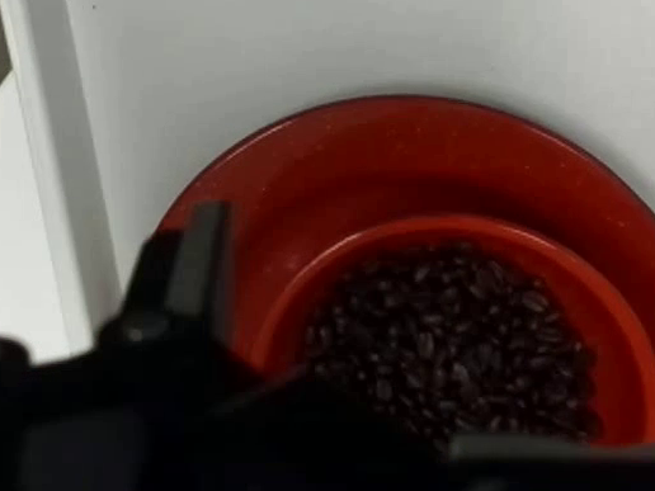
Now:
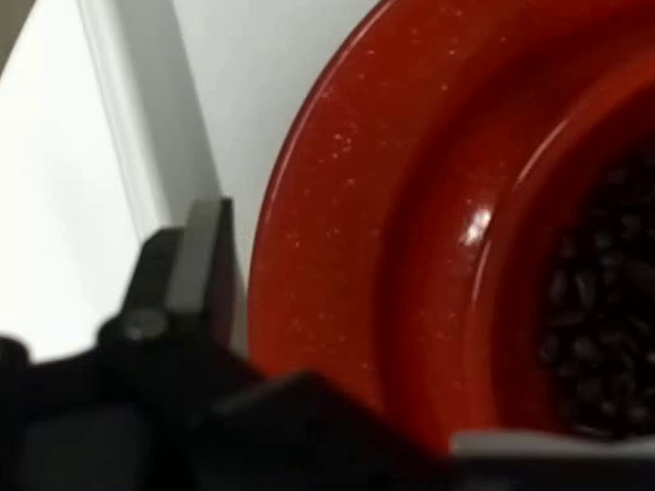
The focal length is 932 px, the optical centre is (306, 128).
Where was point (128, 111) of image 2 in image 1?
[56, 195]
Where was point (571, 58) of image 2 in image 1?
[335, 197]
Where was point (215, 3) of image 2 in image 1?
[118, 123]
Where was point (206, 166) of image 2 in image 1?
[105, 228]
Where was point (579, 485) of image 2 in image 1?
on the gripper
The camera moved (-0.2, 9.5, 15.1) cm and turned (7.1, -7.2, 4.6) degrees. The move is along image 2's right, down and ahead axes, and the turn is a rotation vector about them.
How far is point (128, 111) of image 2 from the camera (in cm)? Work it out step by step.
In image 1: (56, 195)
Lens distortion: small
Without the rotation = (56, 195) rotated by (-7.1, 7.2, -4.6) degrees = (185, 325)
Shift in y = 325 - 111 = 214 px
Pixels from centre = 325 - 128 = 197 px
Depth = (focal length * move down - pixels from centre * move ahead) / shift = (932 * 9.5 - 197 * 15.1) / 214 = (8854 - 2974.7) / 214 = 5879.3 / 214 = 27.5 cm
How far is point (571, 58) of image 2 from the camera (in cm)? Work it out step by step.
In image 1: (335, 197)
Lens distortion: small
Without the rotation = (335, 197) rotated by (-7.1, 7.2, -4.6) degrees = (465, 309)
Shift in y = 309 - 58 = 251 px
Pixels from centre = 309 - 128 = 181 px
Depth = (focal length * move down - pixels from centre * move ahead) / shift = (932 * 9.5 - 181 * 15.1) / 251 = (8854 - 2733.1) / 251 = 6120.9 / 251 = 24.4 cm
